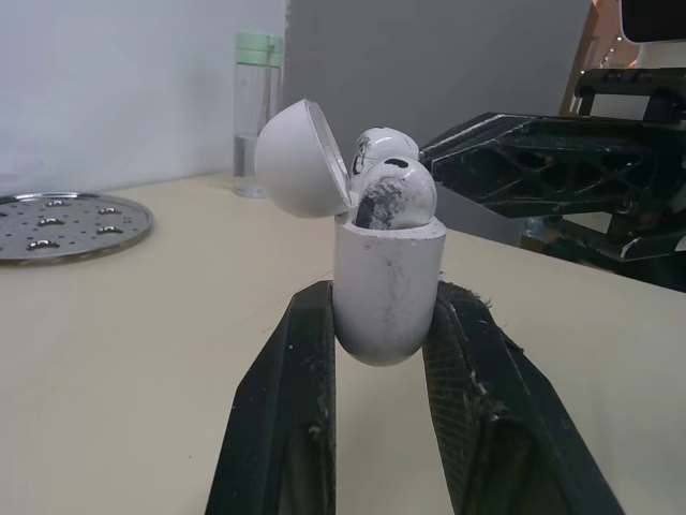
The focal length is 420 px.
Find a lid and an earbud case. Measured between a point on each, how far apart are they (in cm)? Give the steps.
Lid: pixel (302, 159), depth ≈ 7.5 cm
Earbud case: pixel (387, 290), depth ≈ 7.4 cm
Offset across the image ≈ 2.8 cm
Depth offset = 7.5 - 7.4 = 0.1 cm
Straight-line distance = √(offset across the image² + depth offset²) = √(2.8² + 0.1²) = 2.8 cm
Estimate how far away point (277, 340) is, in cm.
7.2
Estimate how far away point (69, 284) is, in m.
0.364
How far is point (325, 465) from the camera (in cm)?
6.0
